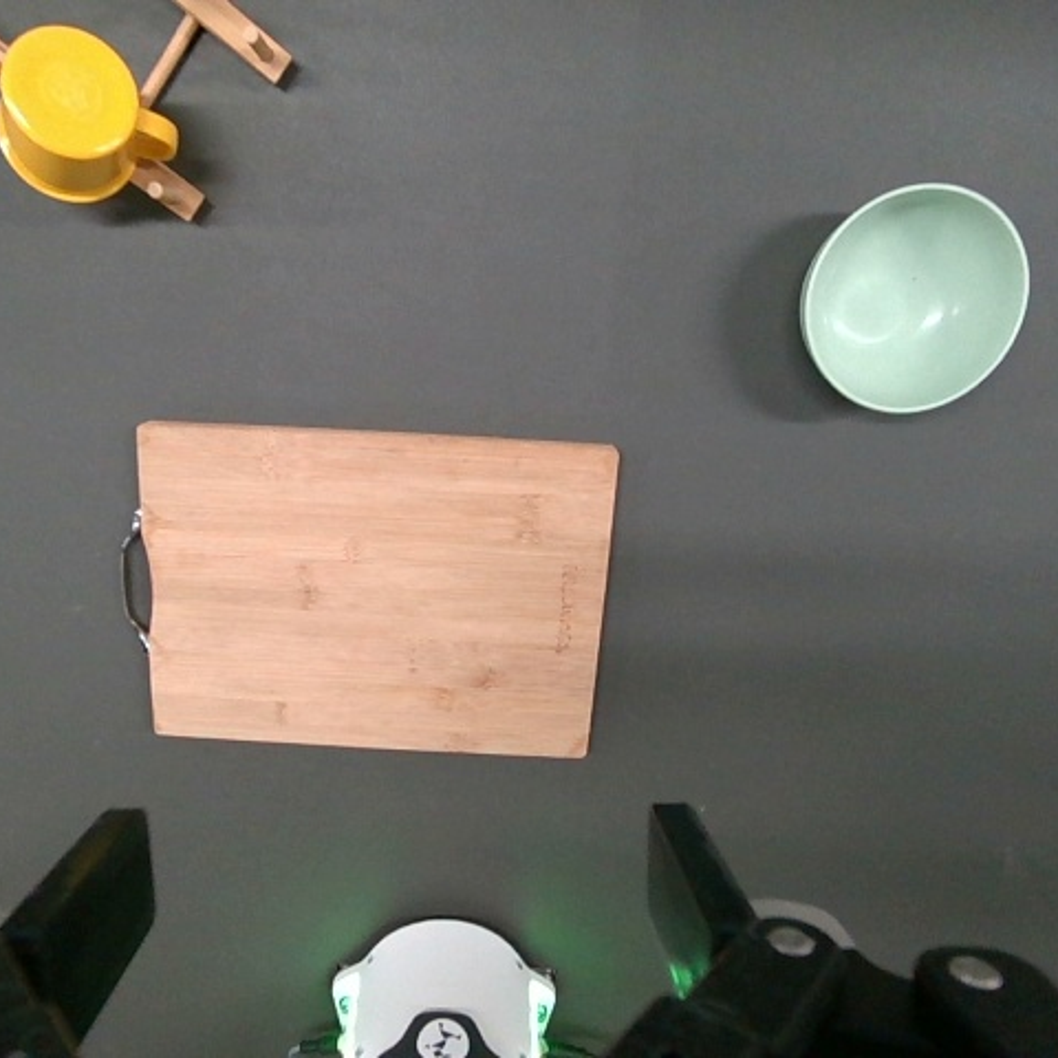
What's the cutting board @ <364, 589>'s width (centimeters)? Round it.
33
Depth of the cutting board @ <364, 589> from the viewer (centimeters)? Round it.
61
